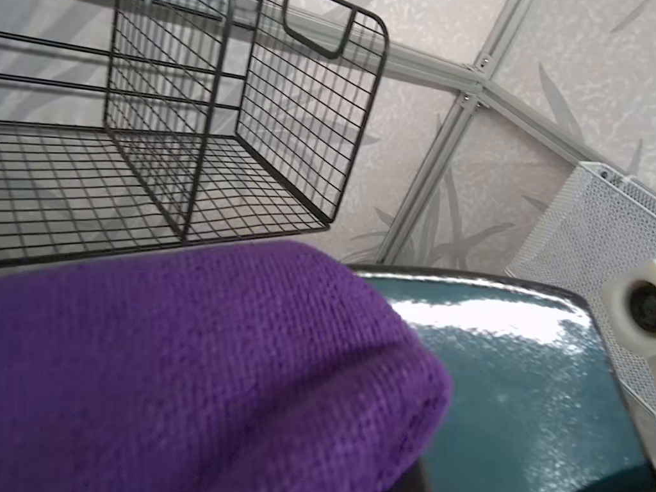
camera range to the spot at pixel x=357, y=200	0.76 meters
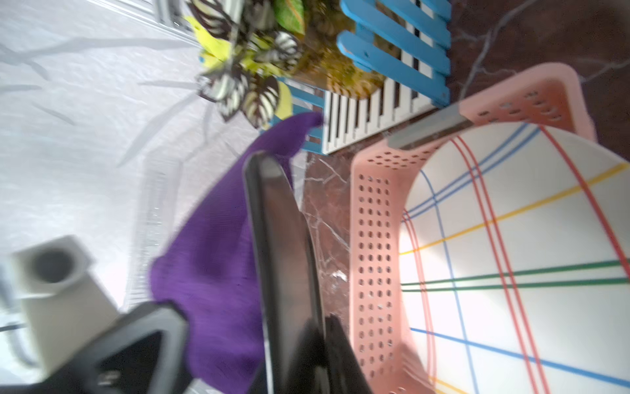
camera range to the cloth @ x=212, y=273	0.12 meters
